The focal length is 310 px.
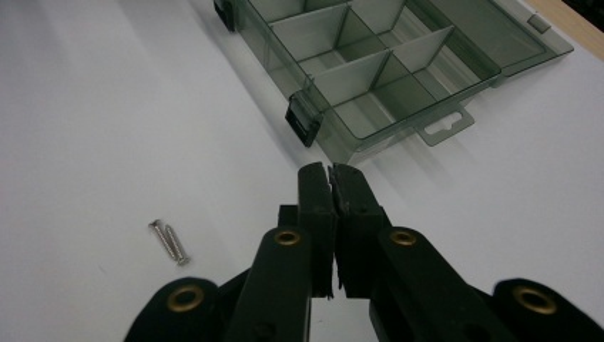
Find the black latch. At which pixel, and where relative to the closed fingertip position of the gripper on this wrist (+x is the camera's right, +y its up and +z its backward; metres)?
(299,120), offset (-0.010, 0.037, -0.078)

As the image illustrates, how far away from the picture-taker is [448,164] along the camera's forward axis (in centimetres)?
21.9

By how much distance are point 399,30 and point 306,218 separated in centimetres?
25.6

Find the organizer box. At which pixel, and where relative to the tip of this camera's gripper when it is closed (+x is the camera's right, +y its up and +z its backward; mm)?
(378, 67), offset (43, 77, -98)

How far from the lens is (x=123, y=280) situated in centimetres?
15.8

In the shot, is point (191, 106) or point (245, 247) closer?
point (245, 247)

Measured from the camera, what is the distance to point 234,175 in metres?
0.192

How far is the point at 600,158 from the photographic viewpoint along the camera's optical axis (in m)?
0.242

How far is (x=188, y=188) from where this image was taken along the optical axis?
0.184m

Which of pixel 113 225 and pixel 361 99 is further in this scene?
pixel 361 99

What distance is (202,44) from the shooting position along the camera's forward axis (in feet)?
0.778

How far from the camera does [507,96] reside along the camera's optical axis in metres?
0.260

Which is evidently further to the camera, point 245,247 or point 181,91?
point 181,91

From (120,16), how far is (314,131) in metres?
0.183

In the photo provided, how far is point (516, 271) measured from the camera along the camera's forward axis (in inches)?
7.49

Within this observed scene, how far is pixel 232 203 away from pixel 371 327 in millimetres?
103

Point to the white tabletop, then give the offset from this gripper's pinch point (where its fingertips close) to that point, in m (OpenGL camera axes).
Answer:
(107,107), offset (-0.135, 0.048, -0.089)

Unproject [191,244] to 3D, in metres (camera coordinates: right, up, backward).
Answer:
(-0.061, -0.041, -0.170)

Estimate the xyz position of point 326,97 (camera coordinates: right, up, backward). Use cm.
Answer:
(1.7, 4.9, -20.8)

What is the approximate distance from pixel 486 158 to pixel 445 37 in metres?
0.095
